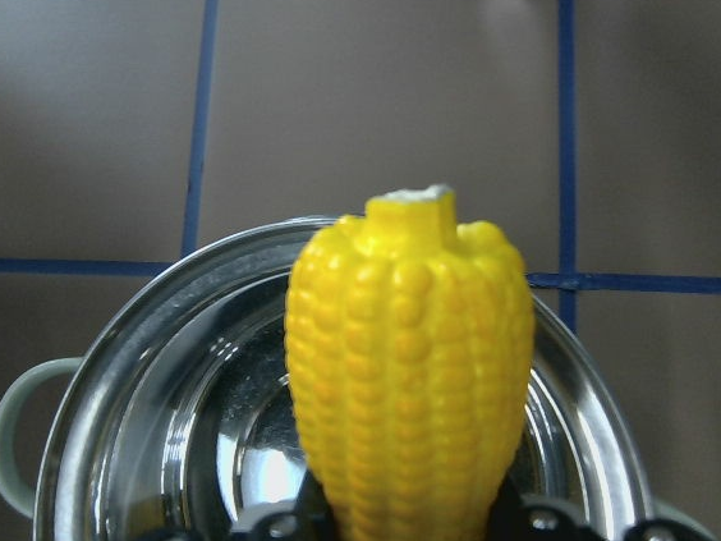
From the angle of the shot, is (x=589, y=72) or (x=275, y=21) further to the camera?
(x=275, y=21)

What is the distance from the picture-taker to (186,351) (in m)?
0.270

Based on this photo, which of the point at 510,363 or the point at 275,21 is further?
the point at 275,21

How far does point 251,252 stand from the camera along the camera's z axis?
0.826 feet

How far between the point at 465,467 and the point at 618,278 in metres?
0.268

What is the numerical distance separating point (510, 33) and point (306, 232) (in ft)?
0.763

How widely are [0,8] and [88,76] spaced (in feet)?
0.327

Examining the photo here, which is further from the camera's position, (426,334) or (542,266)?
(542,266)

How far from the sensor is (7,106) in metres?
0.426

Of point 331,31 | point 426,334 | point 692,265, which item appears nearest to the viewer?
point 426,334

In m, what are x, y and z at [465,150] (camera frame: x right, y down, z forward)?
(0.067, -0.077, 0.379)

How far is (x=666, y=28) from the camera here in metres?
0.376

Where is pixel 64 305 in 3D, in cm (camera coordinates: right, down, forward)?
(-19.7, 2.3, 39.5)

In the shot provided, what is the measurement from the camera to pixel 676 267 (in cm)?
35.4

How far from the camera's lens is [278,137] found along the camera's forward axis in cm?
39.7

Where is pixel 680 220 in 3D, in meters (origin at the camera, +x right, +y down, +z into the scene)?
(0.192, -0.030, 0.357)

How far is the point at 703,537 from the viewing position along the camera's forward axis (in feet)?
0.341

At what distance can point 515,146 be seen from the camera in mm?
376

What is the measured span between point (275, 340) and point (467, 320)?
0.189 meters

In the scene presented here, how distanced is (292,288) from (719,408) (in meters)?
0.313

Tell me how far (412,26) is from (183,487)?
12.38 inches

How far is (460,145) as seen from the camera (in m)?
0.380

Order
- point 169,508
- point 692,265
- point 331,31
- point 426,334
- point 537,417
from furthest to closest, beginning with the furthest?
point 331,31
point 692,265
point 169,508
point 537,417
point 426,334
